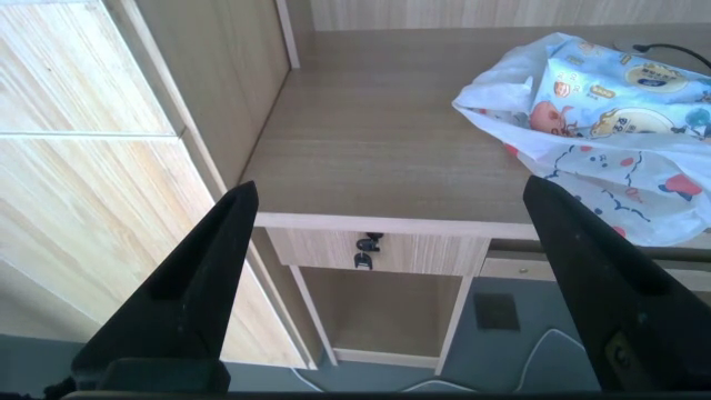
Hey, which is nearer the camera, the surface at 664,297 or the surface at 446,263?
the surface at 664,297
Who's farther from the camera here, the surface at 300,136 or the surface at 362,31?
the surface at 362,31
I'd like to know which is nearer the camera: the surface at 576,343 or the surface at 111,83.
the surface at 111,83
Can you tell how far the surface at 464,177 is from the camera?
43.8 centimetres
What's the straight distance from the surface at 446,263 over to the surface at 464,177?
12.3 centimetres
